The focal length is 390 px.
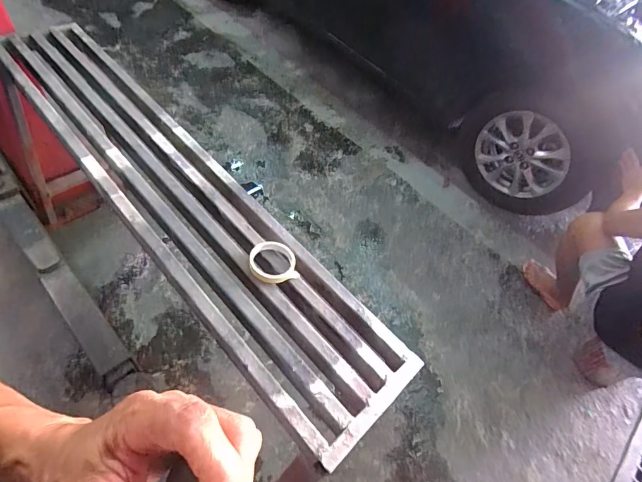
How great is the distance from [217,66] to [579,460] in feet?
9.042

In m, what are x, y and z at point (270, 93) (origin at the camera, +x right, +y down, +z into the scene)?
(-0.306, -0.899, 2.357)

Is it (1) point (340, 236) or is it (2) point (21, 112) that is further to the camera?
(1) point (340, 236)

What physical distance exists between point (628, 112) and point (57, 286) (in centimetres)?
223.3

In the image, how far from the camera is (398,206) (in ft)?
6.663

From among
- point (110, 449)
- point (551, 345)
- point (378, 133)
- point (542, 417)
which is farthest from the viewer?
point (378, 133)

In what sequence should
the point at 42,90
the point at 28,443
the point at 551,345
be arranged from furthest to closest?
the point at 551,345
the point at 42,90
the point at 28,443

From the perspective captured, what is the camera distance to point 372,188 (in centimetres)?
205.1

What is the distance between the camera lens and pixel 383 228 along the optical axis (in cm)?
188.8

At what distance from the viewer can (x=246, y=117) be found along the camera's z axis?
2209 mm

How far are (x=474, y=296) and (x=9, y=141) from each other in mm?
1932

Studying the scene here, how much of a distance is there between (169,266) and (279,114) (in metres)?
1.745

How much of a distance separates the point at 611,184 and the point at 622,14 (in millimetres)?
741

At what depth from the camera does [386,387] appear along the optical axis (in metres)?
0.692

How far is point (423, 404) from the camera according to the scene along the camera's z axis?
1429 millimetres

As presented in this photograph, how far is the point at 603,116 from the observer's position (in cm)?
168.7

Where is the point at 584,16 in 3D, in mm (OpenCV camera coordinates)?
(1102, -943, 1667)

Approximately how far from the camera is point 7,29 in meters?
1.120

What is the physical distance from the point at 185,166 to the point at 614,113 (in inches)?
68.20

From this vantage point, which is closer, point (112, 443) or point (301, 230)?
point (112, 443)

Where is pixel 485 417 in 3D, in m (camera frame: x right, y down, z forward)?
(0.588, 0.630, 1.452)

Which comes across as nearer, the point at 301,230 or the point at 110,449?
the point at 110,449

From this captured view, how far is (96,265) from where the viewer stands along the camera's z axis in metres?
1.507
